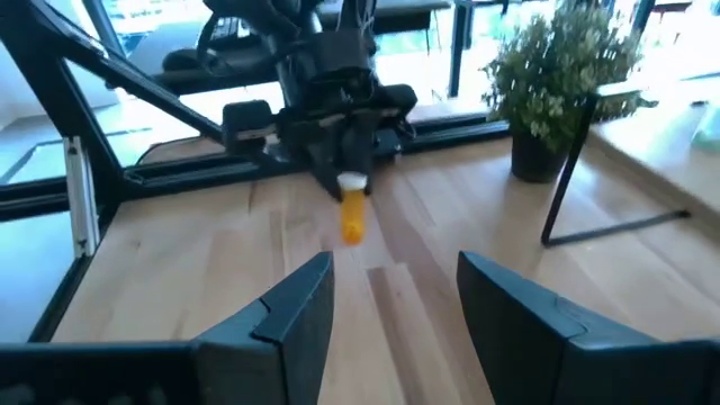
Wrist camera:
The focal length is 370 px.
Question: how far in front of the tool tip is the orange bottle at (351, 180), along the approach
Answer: 21.4 centimetres.

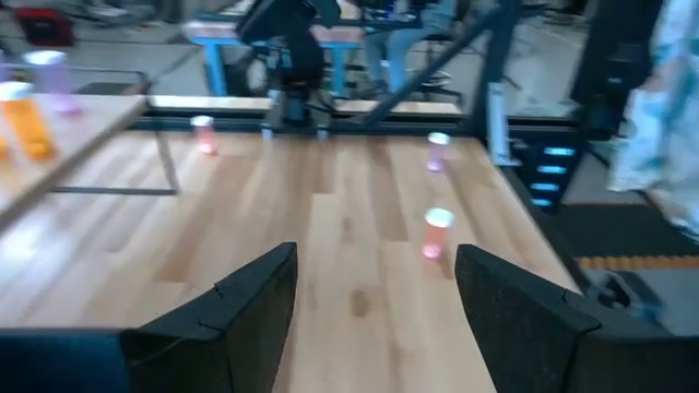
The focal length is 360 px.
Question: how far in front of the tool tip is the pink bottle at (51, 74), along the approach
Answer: 29.6 centimetres.

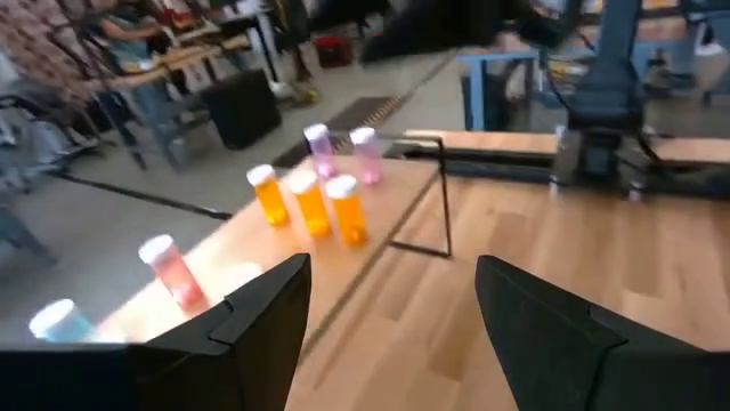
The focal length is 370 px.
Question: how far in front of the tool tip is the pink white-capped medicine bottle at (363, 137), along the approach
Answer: 30.8 centimetres.

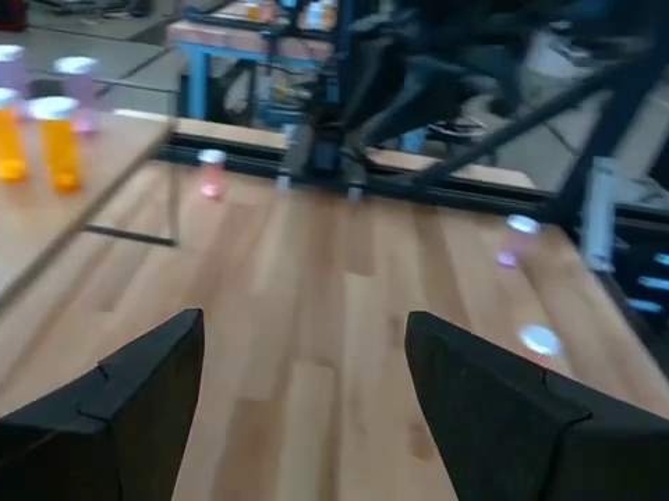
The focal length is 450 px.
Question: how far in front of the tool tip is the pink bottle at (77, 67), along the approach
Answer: 30.8 centimetres.

